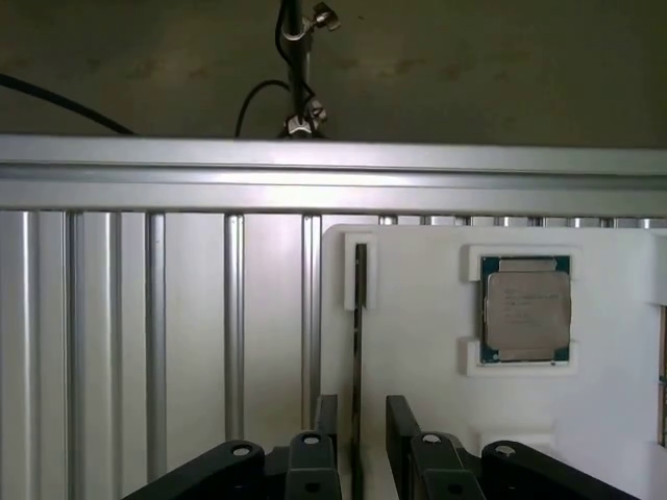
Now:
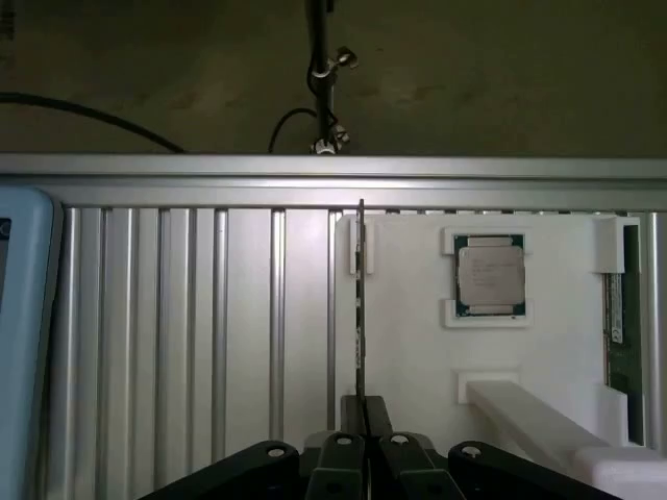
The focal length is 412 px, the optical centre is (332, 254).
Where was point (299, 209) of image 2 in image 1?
[263, 214]
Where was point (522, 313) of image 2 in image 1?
[565, 358]
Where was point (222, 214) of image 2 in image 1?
[157, 218]
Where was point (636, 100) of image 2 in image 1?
[625, 82]
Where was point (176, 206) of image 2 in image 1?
[93, 209]
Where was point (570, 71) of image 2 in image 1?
[560, 49]
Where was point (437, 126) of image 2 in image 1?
[420, 104]
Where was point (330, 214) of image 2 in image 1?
[305, 219]
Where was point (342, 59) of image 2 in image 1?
[320, 19]
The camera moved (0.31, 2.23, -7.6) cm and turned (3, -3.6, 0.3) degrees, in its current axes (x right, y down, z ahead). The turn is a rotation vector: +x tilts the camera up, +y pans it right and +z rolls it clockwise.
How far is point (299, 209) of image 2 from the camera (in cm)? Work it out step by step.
In image 1: (263, 214)
Lens distortion: small
Corrected for the turn = (263, 214) rotated by (-3, 3.6, -0.3) degrees = (289, 236)
Disparity in y = 236 - 209 = 27 px
Pixels from centre = 236 - 254 = -18 px
Depth = (focal length * move down - pixels from centre * move ahead) / disparity = (412 * 2.23 - (-18) * (-7.6)) / 27 = (918.76 - 136.8) / 27 = 781.96 / 27 = 29.0 cm
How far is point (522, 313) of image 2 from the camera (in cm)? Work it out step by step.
In image 1: (565, 358)
Lens distortion: small
Corrected for the turn = (565, 358) rotated by (-3, 3.6, -0.3) degrees = (605, 385)
Disparity in x = 605 - 522 = 83 px
Pixels from centre = 605 - 332 = 273 px
Depth = (focal length * move right - pixels from centre * move ahead) / disparity = (412 * 0.31 - 273 * (-7.6)) / 83 = (127.72 - (-2074.8)) / 83 = 2202.52 / 83 = 26.5 cm
